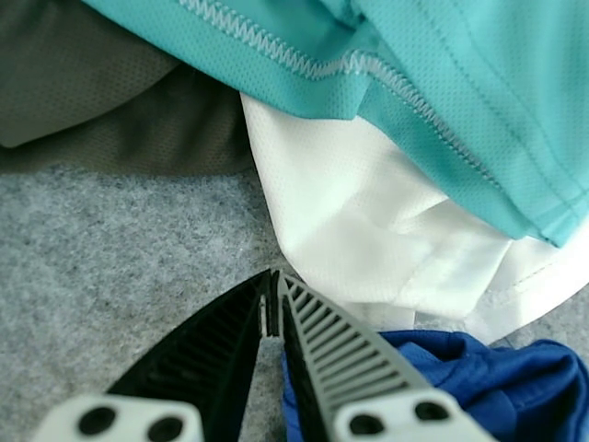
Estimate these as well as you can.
Distance (point (192,29), point (486,264)) (millimeters):
108
camera depth of point (93,319) (millimeters):
126
point (199,17) camera distance (millimeters):
103
depth at point (452,51) (millimeters):
98
distance from camera to point (271,227) (millimeters):
133
viewer distance to point (192,29) (millimeters):
104
range to point (132,419) (millimeters):
70
viewer distance to point (486,264) (millimeters):
131
